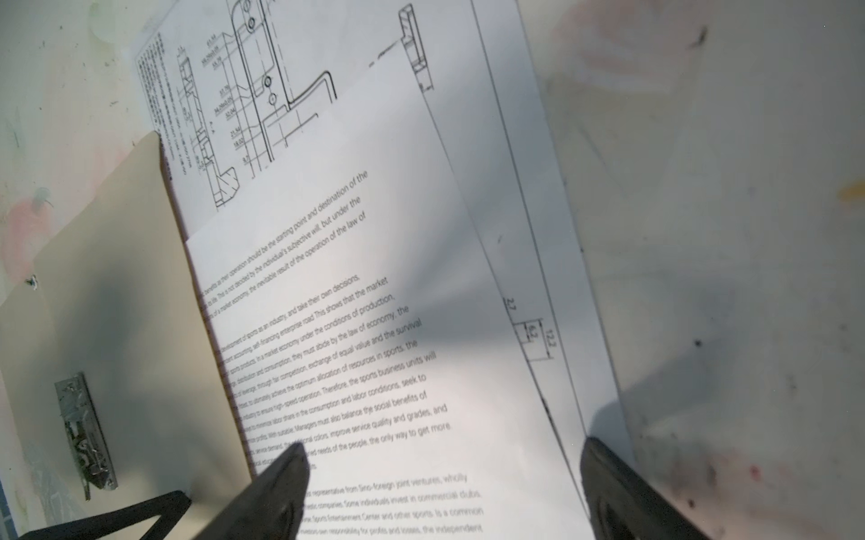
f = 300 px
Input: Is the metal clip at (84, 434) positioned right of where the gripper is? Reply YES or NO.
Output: NO
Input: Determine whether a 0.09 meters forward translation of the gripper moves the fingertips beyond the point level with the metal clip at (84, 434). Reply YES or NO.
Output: NO
